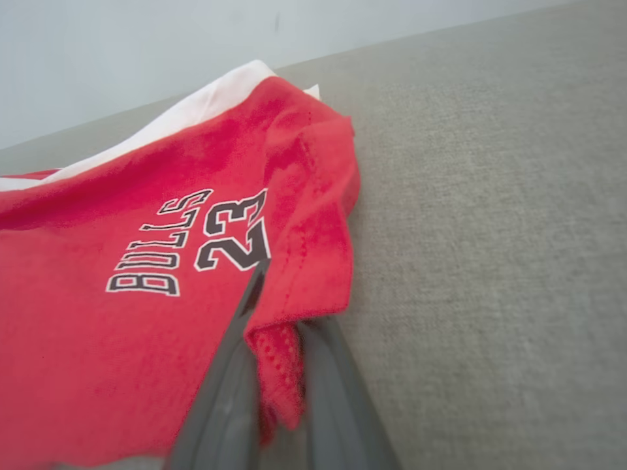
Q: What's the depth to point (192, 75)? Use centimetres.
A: 43.1 centimetres
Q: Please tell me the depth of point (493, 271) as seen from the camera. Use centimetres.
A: 9.2 centimetres
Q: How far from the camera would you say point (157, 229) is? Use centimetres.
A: 12.9 centimetres
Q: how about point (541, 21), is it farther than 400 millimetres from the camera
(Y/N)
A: N
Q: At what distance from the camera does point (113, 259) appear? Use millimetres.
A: 122 millimetres
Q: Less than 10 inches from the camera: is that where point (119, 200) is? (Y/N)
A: Y
